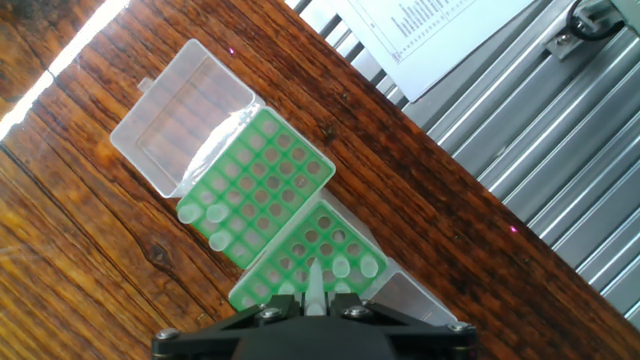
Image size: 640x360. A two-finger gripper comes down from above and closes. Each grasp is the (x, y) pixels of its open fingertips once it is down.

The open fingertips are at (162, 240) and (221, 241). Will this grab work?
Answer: No

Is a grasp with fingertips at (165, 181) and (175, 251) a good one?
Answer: No

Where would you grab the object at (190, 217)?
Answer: [[183, 191], [199, 234]]

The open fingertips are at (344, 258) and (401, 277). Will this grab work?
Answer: No

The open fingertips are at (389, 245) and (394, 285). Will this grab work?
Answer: No

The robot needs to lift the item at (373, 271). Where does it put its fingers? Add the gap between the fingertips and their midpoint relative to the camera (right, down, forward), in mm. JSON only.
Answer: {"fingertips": [[368, 247], [369, 286]], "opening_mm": 34, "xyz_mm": [40, 80, 396]}

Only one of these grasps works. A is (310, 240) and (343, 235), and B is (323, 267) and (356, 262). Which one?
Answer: B

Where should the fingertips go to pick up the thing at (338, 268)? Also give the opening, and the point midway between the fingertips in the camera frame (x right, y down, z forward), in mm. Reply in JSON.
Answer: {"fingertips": [[318, 272], [362, 259]], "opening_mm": 40, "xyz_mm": [15, 79, 396]}

